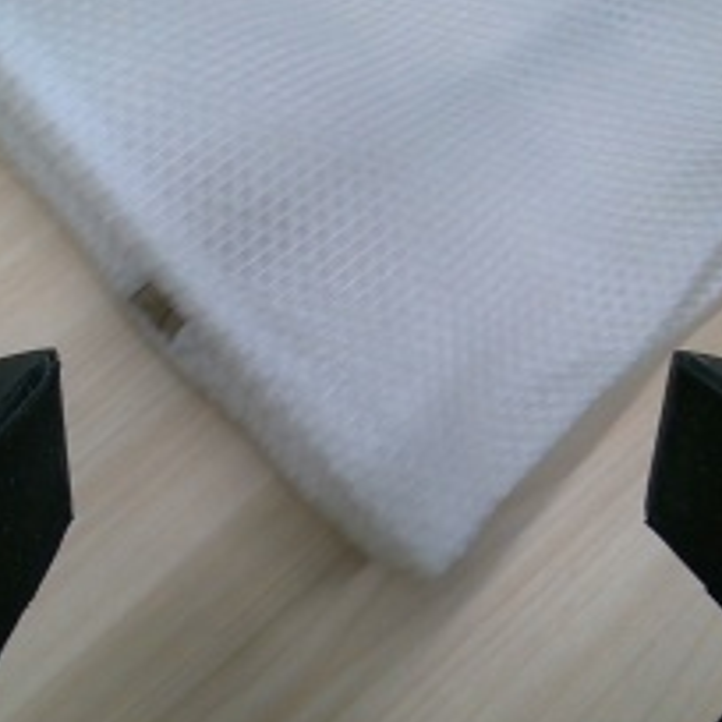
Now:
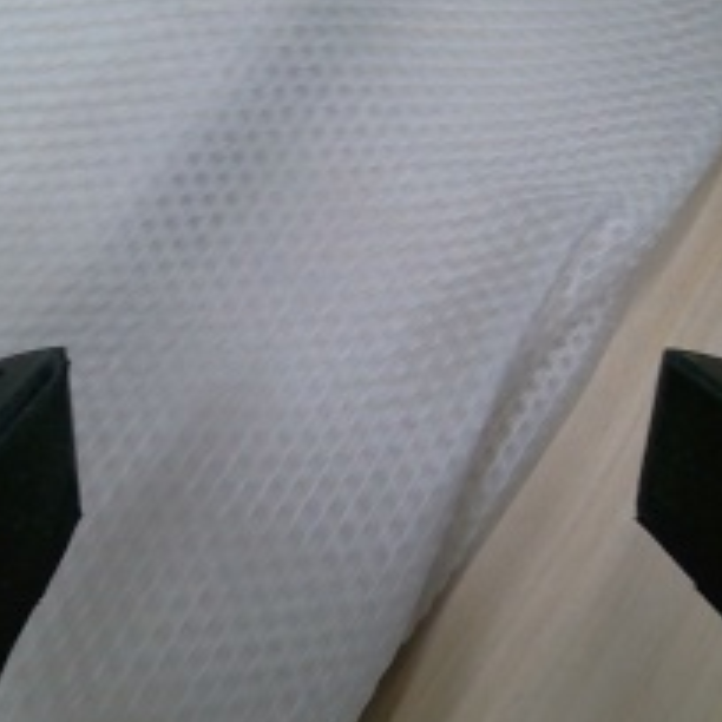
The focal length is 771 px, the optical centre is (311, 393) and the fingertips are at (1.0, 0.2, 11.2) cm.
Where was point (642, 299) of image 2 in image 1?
out of view
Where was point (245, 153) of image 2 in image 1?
[571, 36]
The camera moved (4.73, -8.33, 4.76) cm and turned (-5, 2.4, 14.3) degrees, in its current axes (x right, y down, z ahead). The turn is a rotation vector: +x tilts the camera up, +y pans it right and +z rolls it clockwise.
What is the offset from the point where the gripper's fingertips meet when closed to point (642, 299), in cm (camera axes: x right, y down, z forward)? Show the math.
In image 1: out of view, so can't triangulate
Depth ≈ 15.6 cm
Right of the camera = (x - centre x) × depth / focal length = (642 - 311) × 15.6 / 771 = 6.7 cm
Down from the camera = (y - centre y) × depth / focal length = (299 - 393) × 15.6 / 771 = -1.9 cm
Offset = (right, down, depth) - fingertips = (6.7, -1.9, 15.6) - (1.0, 0.2, 11.2) = (5.7, -2.1, 4.4) cm
Between the fingers? no
